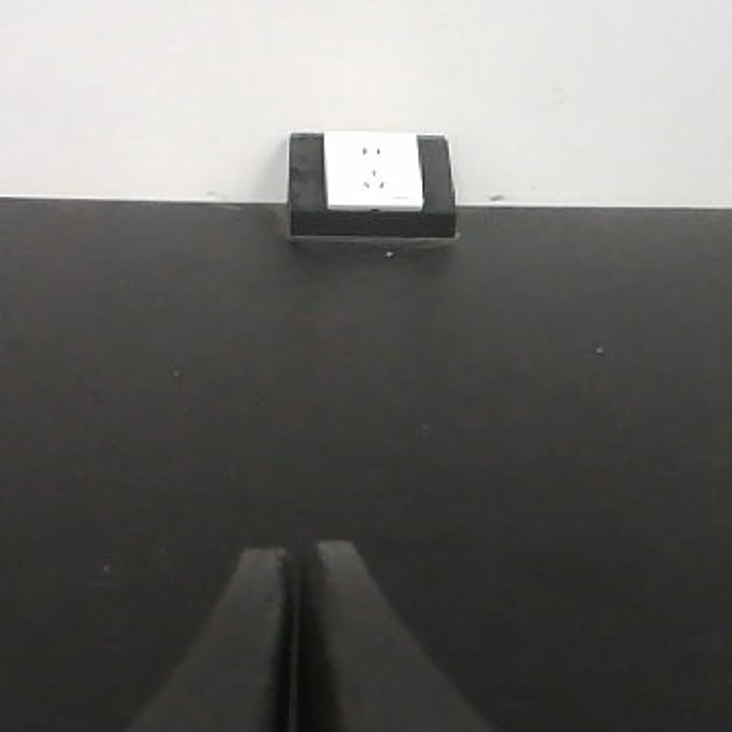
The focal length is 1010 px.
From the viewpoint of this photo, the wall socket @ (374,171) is 88.8 cm away.
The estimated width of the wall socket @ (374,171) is 8.5 cm.
